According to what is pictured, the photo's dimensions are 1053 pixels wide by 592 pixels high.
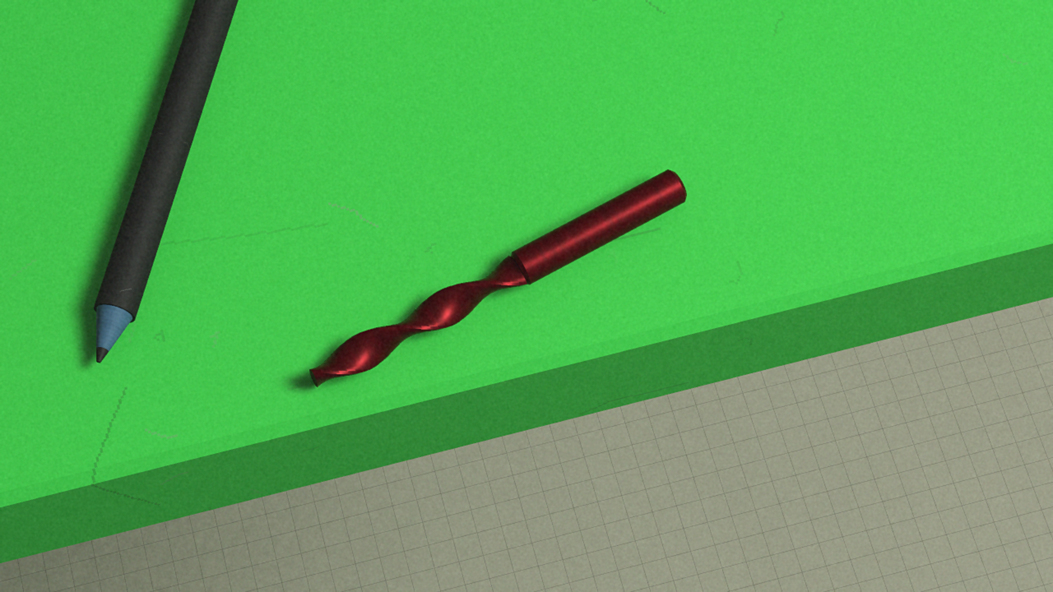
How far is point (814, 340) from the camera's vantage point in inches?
18.50

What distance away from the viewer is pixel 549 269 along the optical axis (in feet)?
1.479

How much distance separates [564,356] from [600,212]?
0.091ft

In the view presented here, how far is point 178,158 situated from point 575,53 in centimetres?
8.0

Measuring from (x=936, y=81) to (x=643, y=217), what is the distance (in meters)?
0.066

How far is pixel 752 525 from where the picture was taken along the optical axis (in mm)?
1270

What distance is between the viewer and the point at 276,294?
0.455 metres

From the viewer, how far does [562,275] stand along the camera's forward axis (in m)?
0.455

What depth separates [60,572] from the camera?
126.8 centimetres

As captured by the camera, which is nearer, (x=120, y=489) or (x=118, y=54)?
(x=120, y=489)

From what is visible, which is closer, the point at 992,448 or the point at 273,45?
the point at 273,45

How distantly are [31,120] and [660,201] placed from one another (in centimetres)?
12.3

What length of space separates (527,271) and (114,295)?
76 mm

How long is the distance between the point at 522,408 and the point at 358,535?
82.2 centimetres

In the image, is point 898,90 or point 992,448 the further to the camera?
point 992,448

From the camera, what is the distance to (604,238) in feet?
1.485

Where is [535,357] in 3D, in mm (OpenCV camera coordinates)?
(2, 11, 448)

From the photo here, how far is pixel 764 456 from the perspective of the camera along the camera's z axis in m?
1.287

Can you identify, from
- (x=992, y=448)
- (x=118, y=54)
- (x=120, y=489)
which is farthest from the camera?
(x=992, y=448)

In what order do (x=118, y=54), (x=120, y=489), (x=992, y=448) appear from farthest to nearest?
(x=992, y=448)
(x=118, y=54)
(x=120, y=489)

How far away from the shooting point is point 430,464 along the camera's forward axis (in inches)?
50.75

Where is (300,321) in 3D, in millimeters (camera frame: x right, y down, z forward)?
(-42, 5, 452)

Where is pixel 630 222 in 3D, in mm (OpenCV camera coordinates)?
(19, -14, 454)
